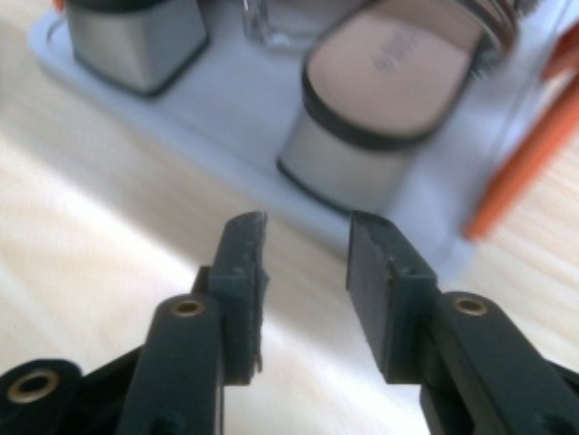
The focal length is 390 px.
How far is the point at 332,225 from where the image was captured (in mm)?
165

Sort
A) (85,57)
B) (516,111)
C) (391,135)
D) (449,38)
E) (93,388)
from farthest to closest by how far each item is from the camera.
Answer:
(516,111), (85,57), (449,38), (391,135), (93,388)

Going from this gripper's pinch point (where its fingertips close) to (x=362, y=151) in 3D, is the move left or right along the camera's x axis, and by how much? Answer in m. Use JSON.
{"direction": "right", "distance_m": 0.020}

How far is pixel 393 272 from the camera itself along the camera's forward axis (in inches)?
2.95

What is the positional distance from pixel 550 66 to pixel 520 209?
0.262 ft

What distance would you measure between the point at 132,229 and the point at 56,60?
98 mm

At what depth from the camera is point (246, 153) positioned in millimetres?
177

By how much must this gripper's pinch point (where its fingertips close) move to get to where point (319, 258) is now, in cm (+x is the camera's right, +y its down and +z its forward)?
(0.9, 1.1, 5.8)

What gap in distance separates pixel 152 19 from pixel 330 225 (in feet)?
0.36

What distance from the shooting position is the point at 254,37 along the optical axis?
20.8 cm

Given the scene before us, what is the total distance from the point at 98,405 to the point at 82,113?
0.17 m

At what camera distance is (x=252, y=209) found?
17.8 cm

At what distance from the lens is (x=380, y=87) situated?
0.13m

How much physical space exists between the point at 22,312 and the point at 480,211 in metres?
0.19

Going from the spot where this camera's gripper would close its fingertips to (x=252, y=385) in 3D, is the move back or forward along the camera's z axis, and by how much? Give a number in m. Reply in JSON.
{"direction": "forward", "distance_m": 0.035}

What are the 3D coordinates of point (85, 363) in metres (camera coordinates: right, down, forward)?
(-0.078, 0.056, 0.145)

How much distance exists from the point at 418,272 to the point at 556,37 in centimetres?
23.0

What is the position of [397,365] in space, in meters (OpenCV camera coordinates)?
(0.021, 0.029, 0.078)

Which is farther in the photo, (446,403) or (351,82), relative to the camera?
(351,82)

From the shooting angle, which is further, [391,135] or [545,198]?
[545,198]

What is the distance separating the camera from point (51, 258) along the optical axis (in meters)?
0.16

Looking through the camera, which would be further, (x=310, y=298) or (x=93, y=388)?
(x=310, y=298)

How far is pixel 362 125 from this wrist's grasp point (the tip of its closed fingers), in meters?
0.04

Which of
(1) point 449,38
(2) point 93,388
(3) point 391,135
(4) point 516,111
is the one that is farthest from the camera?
(4) point 516,111

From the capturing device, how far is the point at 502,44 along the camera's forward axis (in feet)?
0.55

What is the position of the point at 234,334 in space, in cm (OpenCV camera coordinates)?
(-1.1, 2.3, 7.6)

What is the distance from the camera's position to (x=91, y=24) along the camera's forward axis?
0.514ft
